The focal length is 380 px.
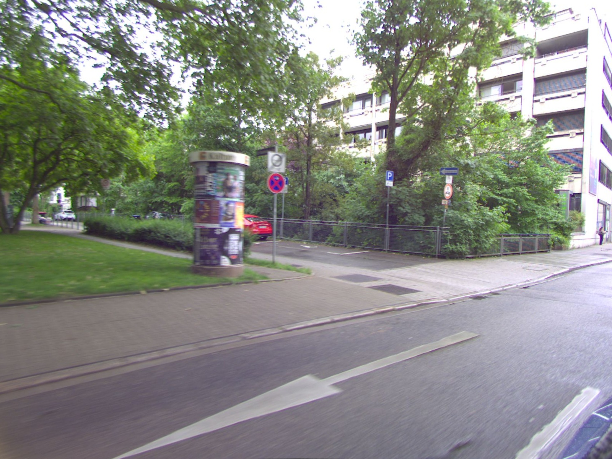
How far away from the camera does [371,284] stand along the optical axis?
8.98 metres

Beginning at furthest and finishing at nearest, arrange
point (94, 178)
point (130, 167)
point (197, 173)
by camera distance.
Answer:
1. point (94, 178)
2. point (130, 167)
3. point (197, 173)

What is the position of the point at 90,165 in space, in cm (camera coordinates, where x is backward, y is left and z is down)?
(-2429, 1393, -399)

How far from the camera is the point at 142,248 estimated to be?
48.5 feet

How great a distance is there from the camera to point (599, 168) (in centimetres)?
3262

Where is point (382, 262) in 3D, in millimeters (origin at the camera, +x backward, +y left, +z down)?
(-13009, -2598, 1079)

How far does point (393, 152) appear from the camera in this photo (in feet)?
59.9

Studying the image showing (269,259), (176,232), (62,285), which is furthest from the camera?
(176,232)

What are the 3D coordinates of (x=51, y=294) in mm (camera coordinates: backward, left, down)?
(-6082, 4128, 1009)

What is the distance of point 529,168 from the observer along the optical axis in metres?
21.2

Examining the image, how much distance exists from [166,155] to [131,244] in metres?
17.3

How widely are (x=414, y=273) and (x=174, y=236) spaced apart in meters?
9.34

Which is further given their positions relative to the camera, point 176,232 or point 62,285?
point 176,232

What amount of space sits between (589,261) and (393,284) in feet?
38.8

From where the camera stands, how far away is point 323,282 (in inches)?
353

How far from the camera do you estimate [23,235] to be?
1714 centimetres

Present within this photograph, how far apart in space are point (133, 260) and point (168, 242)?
216 inches

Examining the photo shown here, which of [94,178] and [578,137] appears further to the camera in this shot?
[578,137]

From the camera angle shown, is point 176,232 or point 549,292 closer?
point 549,292

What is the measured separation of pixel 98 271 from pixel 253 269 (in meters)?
3.51

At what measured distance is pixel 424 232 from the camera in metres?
17.6

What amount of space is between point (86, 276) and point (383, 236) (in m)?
13.9

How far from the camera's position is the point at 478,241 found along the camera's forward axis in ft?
49.8
